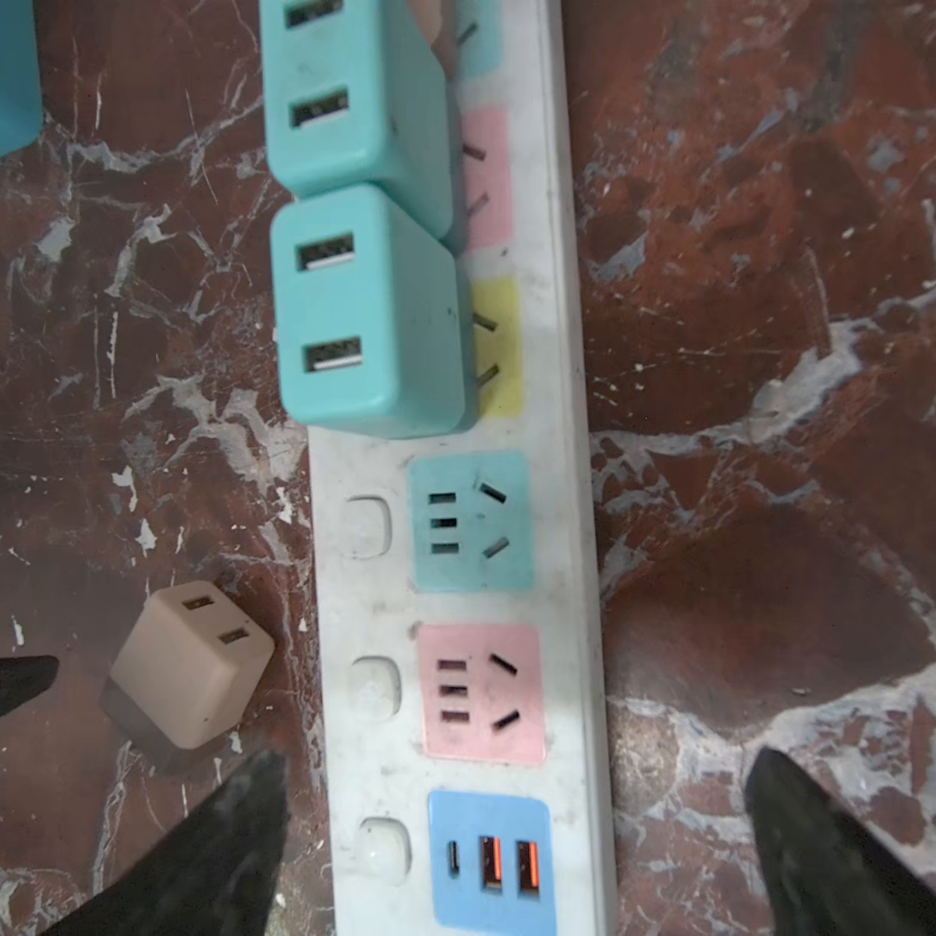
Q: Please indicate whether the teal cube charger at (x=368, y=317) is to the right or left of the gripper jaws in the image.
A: left
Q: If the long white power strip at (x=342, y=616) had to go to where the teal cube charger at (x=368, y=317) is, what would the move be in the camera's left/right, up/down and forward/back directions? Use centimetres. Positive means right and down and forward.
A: [2.2, -6.5, -5.4]
